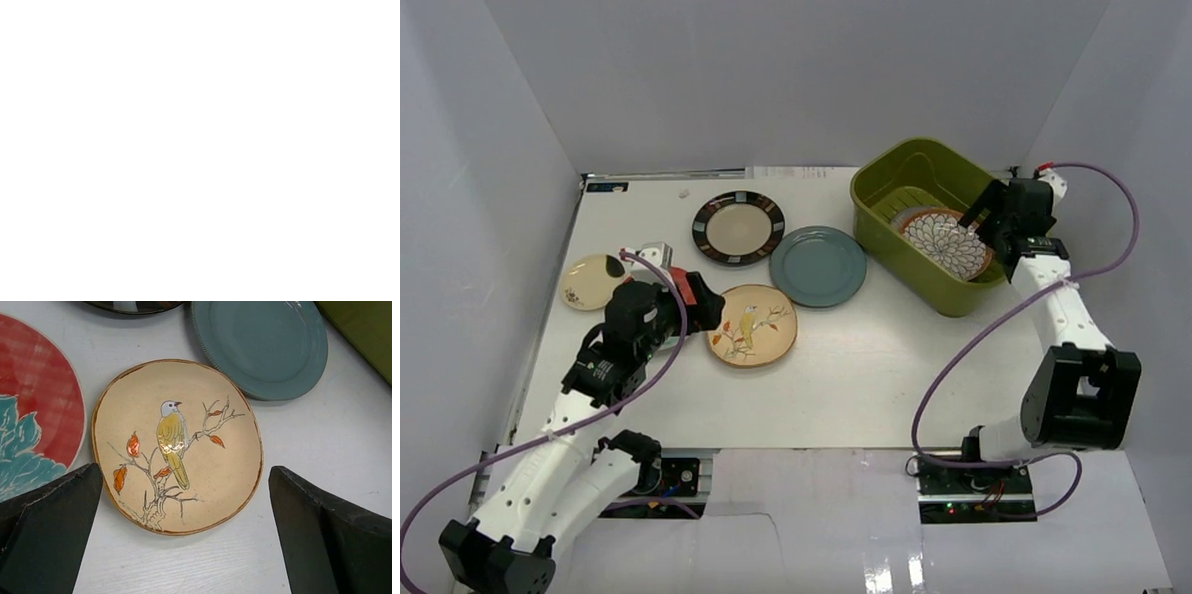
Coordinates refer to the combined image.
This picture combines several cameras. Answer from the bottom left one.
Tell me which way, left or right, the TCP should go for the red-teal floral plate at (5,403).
left

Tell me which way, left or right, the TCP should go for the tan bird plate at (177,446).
left

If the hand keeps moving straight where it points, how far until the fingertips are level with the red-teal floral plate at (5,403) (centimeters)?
13.2

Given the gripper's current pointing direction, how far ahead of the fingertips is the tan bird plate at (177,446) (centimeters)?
13.4

